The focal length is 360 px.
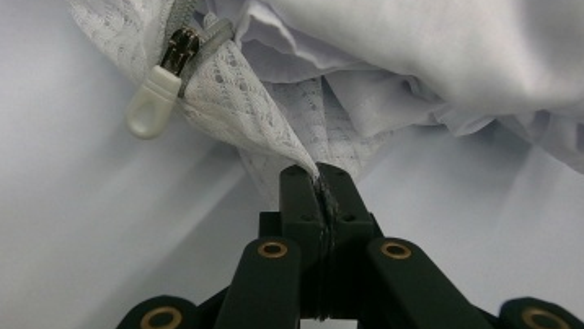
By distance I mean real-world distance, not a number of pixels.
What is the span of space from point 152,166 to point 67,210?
0.030 m

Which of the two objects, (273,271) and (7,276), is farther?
(7,276)

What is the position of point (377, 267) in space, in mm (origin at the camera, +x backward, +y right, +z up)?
(-63, 15, -19)

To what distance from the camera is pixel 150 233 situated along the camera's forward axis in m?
0.115

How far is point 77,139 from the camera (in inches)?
4.77

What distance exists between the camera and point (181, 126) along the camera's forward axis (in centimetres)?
13.0

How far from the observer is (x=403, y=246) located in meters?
0.070

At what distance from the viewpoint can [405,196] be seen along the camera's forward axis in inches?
5.35

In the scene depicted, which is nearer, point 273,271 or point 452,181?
point 273,271

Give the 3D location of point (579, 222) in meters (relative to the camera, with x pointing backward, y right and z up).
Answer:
(-0.151, 0.121, -0.024)

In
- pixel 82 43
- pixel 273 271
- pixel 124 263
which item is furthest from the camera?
pixel 82 43

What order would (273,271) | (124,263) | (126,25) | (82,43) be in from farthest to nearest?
(82,43)
(124,263)
(126,25)
(273,271)

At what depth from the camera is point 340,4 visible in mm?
89

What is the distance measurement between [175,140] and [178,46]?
51 mm

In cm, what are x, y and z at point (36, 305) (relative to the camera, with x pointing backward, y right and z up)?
(-10.1, -7.6, -4.2)

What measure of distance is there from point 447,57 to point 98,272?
0.119 meters

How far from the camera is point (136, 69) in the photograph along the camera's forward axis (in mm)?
87

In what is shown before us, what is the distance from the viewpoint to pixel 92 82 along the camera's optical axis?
12.9 cm

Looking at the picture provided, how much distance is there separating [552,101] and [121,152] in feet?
0.430

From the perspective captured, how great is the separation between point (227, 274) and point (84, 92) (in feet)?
0.277

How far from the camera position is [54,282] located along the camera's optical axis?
0.343ft

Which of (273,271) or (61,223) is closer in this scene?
(273,271)
